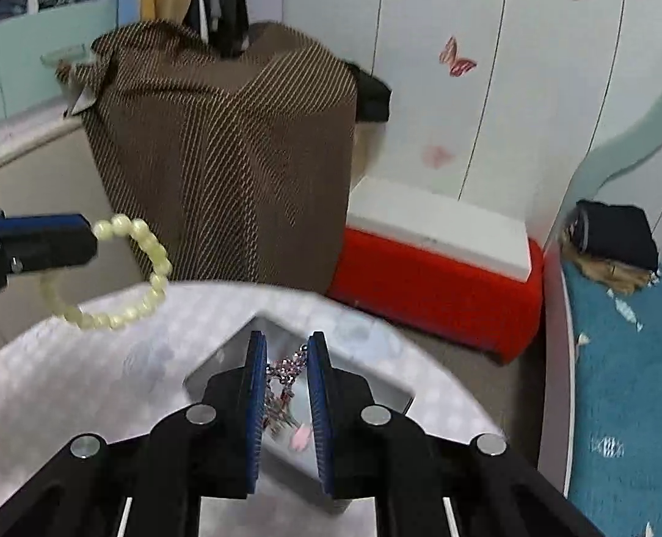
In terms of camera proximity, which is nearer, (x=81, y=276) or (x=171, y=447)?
(x=171, y=447)

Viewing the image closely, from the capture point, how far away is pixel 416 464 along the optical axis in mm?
67

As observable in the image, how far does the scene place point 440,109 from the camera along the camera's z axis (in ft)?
3.75

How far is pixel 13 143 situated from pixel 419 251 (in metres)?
1.12

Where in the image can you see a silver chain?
(283, 390)

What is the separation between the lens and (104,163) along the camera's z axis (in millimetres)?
795

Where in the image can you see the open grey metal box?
[224,365]

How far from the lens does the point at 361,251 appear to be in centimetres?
115.3

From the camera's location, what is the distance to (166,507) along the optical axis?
0.05 metres

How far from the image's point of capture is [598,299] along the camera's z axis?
87.1cm

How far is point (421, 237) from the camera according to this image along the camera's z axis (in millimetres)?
1100

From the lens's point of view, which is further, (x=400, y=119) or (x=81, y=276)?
(x=400, y=119)

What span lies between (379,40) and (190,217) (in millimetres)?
852

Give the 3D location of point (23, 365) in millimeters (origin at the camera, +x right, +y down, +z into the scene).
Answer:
(-313, 107, 285)

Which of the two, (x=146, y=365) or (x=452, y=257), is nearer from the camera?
(x=146, y=365)

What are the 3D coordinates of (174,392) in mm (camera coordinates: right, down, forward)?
(-137, 113, 305)

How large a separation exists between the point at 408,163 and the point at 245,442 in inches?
52.31

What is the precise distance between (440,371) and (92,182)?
0.90 metres

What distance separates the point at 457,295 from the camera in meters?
1.11
